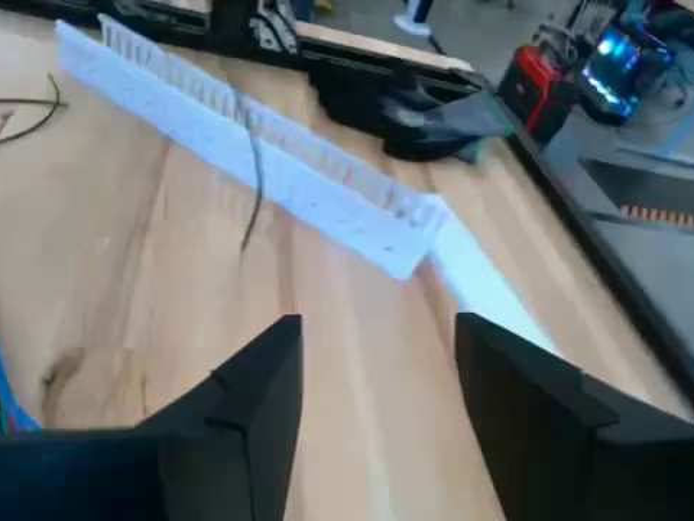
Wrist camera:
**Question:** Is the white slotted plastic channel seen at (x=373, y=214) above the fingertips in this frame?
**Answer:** yes

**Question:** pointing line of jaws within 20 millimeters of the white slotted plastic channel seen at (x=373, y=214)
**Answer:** no

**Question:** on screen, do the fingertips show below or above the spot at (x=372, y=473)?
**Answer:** above

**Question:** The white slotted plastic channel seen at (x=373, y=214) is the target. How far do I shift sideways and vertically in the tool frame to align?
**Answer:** 15 millimeters right / 39 millimeters down

